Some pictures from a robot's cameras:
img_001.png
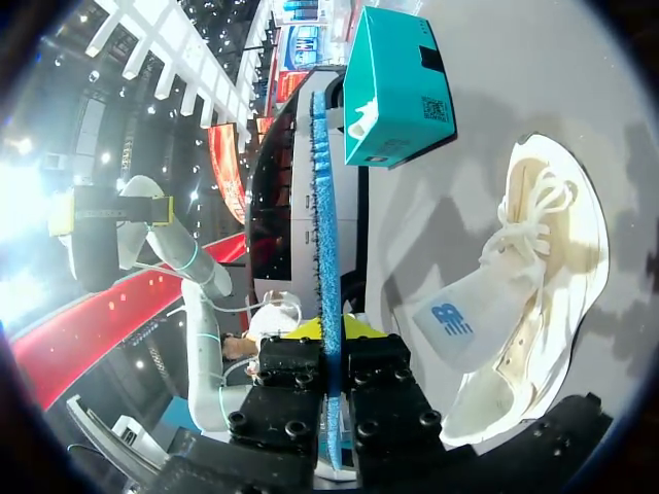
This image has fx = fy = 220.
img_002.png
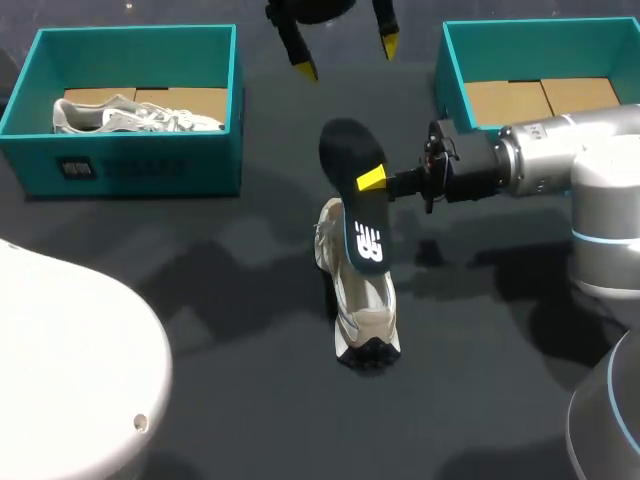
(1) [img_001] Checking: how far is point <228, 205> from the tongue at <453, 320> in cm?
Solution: 649 cm
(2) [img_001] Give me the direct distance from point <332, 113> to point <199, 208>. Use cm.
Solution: 637 cm
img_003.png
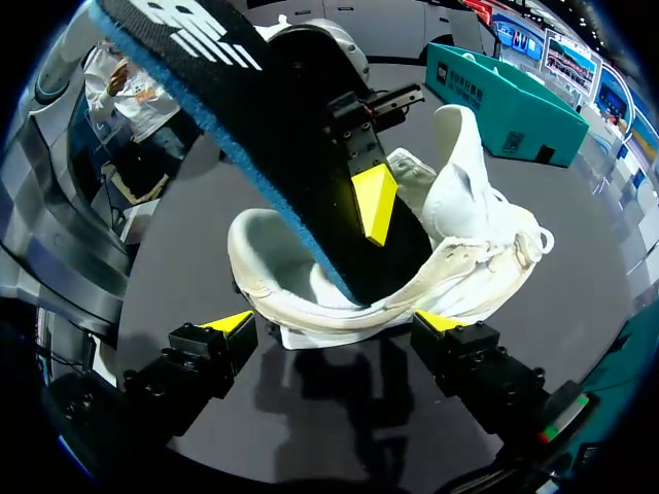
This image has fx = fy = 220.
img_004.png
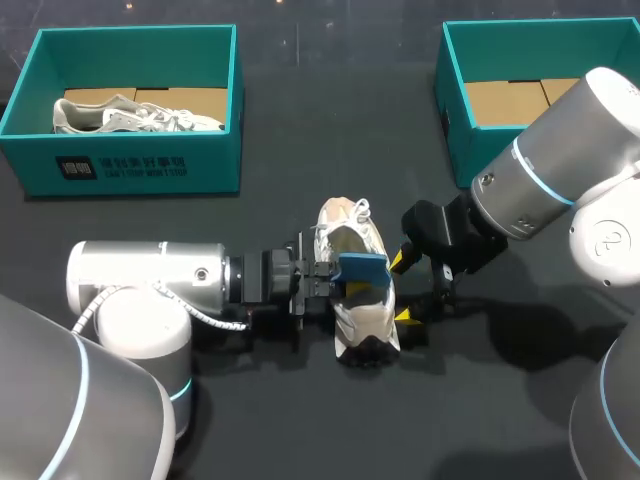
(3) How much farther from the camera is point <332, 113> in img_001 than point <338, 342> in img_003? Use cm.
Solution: 53 cm
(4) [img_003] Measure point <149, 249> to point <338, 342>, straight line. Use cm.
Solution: 32 cm
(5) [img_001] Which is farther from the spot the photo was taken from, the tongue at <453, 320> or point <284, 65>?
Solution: point <284, 65>
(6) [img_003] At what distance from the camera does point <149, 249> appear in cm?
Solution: 26 cm
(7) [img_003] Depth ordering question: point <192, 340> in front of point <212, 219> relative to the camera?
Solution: yes
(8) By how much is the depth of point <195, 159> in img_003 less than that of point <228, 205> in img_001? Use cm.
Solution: 535 cm
